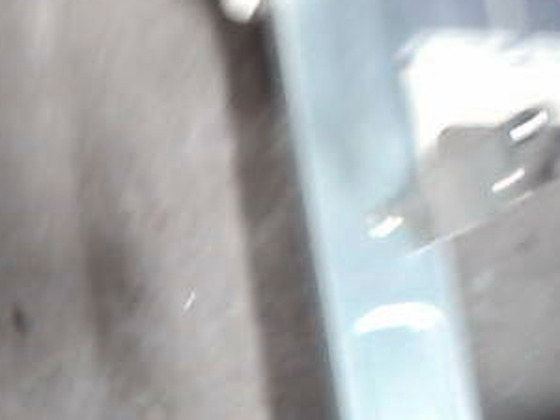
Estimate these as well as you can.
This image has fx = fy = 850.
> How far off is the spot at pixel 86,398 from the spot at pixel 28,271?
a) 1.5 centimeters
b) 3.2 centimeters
b)
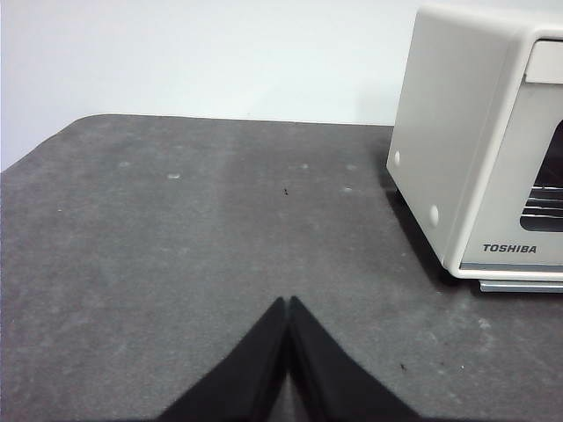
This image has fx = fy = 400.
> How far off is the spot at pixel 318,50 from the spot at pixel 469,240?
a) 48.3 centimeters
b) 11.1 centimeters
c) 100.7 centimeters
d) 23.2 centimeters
a)
